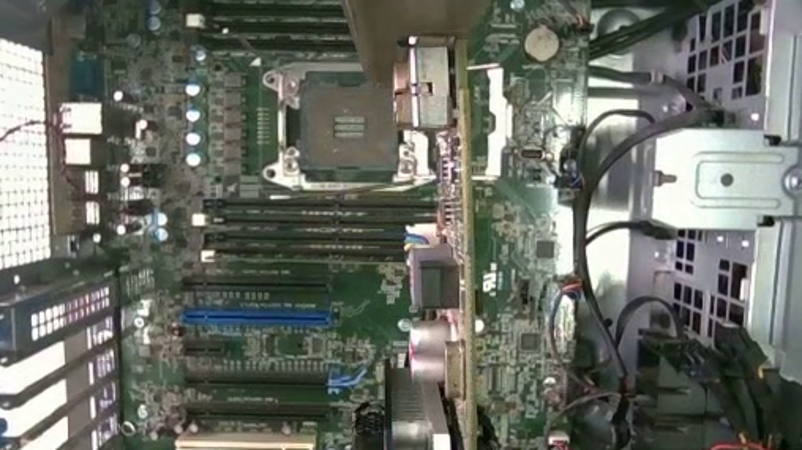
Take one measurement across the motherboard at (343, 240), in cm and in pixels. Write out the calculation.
Physical size ≈ 29.5 cm
Opposite edges: (82, 234), (570, 246)
Apparent size = sqrt((570 - 82)^2 + (246 - 234)^2) = 488 px
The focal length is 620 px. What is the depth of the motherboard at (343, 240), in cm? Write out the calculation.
Depth = focal length * physical size / apparent size = 620 * 29.5 / 488 = 37.5 cm
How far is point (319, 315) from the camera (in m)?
0.38
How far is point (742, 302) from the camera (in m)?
0.32
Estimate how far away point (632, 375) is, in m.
0.38
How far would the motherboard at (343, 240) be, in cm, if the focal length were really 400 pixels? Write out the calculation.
Depth = focal length * physical size / apparent size = 400 * 29.5 / 488 = 24.2 cm
